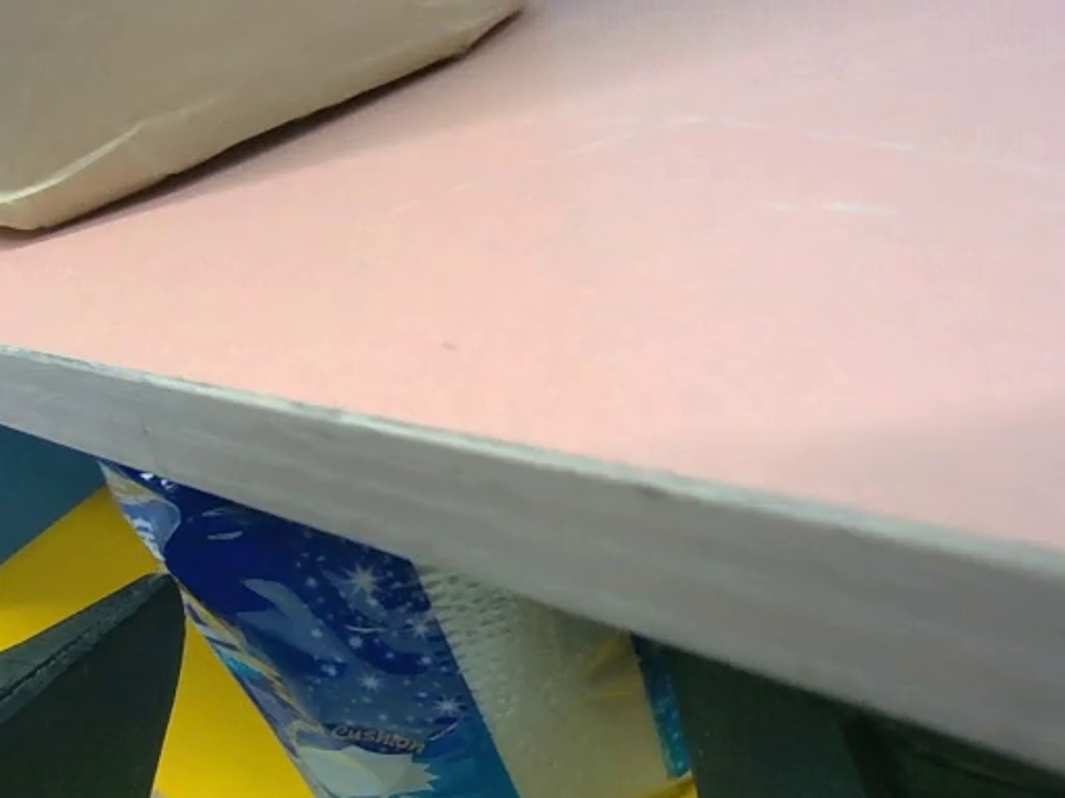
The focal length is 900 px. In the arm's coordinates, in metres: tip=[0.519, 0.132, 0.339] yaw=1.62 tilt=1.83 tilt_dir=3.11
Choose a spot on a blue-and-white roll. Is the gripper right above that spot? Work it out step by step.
Blue-and-white roll: at (420, 695)
Spot straight below the gripper: (423, 596)
Gap right in the picture ≈ 0.001 m
Gap up in the picture ≈ -0.025 m
Picture right, in the arm's axes = (cos(yaw), sin(yaw)) = (cos(1.62), sin(1.62)) = (-0.049, 0.999)
Picture up, in the arm's axes = (-sin(yaw), cos(yaw)) = (-0.999, -0.049)
Move = gap right * picture right + gap up * picture up = 0.001 * (-0.049, 0.999) + (-0.025) * (-0.999, -0.049) = (0.025, 0.002) m
New position = tip + move = (0.519, 0.132) + (0.025, 0.002) = (0.544, 0.134) m
Length of the move = sqrt(0.025^2 + 0.002^2) = 0.025 m
Lined up (within 0.02 m)? 0.025 >= 0.02, so no
